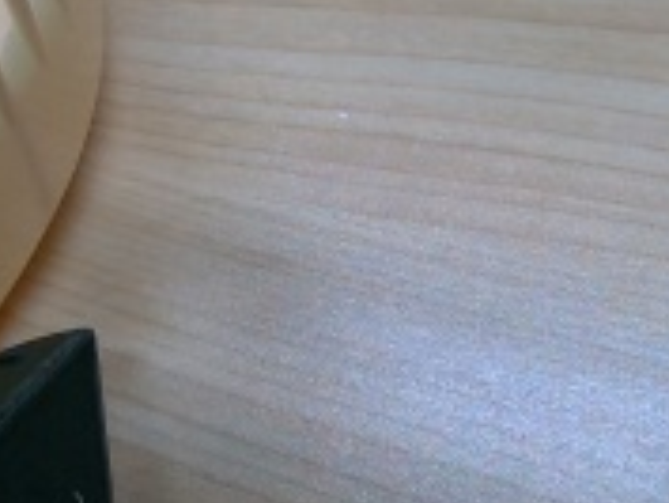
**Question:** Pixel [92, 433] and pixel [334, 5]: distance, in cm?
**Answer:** ~9.3 cm

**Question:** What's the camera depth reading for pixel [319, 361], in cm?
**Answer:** ~11.2 cm

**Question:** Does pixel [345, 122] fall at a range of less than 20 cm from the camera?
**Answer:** yes

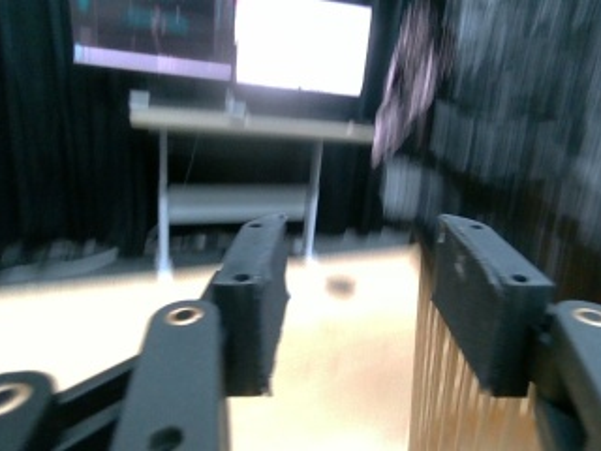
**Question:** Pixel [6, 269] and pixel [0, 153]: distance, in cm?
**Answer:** ~47.3 cm

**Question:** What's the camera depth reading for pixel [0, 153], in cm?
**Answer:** ~169.1 cm

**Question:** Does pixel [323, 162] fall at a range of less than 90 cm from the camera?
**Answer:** no

